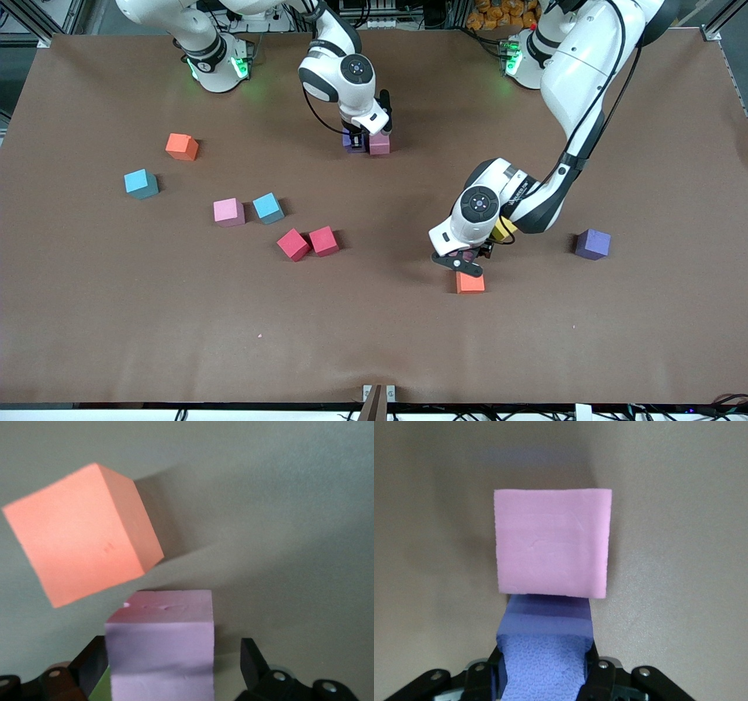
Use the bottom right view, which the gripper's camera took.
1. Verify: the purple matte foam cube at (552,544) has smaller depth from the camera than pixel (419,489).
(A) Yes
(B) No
(A) Yes
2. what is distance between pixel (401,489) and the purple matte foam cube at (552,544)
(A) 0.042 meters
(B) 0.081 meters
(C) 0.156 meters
(C) 0.156 meters
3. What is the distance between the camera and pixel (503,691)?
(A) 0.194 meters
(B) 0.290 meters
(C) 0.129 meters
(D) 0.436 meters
(C) 0.129 meters
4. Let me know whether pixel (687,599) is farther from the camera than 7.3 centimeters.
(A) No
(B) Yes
(B) Yes
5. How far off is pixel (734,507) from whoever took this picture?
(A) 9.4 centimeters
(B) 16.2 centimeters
(B) 16.2 centimeters
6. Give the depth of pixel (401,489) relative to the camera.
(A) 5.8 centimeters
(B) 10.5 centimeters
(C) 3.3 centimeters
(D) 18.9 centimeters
(D) 18.9 centimeters
